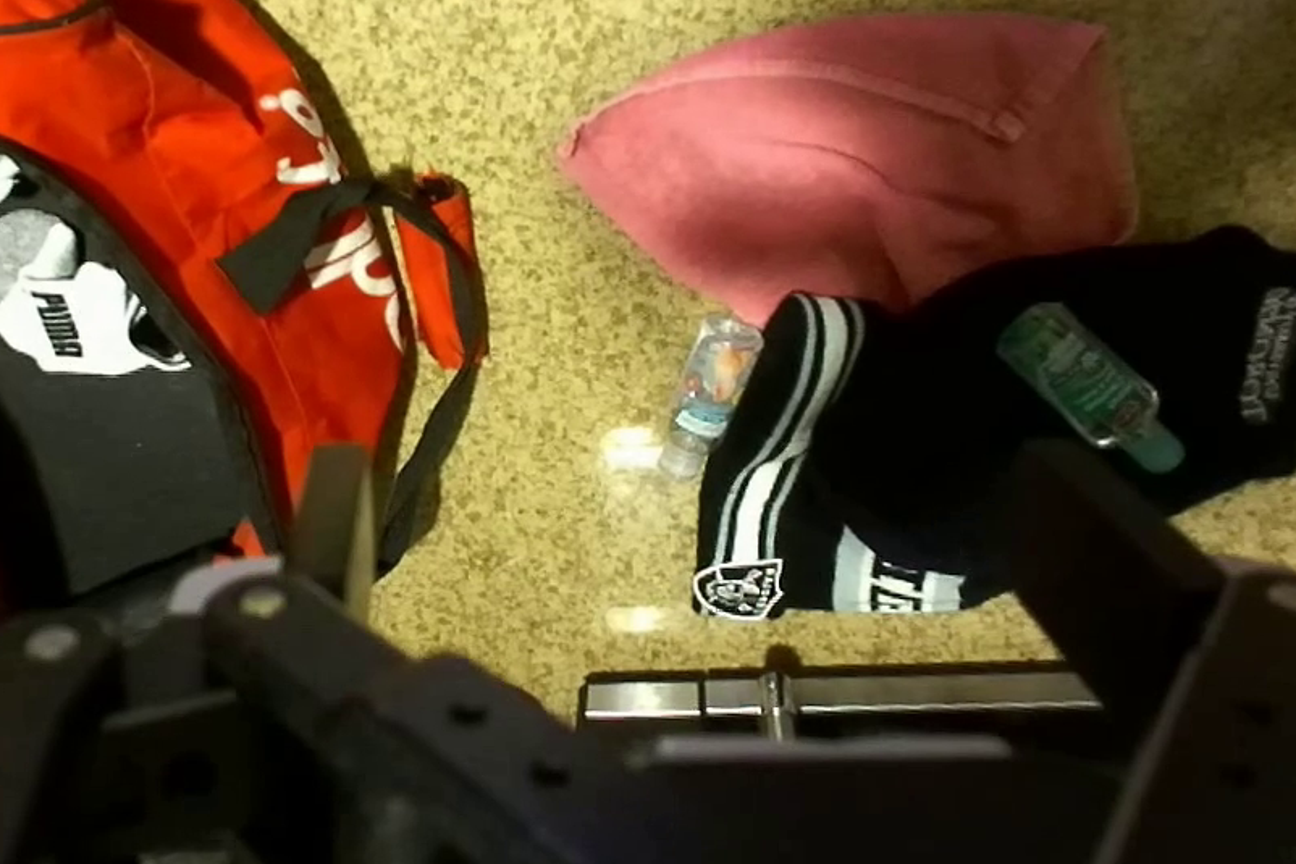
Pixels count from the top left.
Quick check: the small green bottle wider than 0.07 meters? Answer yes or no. No
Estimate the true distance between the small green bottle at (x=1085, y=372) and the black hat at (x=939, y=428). 0.074 meters
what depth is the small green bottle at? 0.588 meters
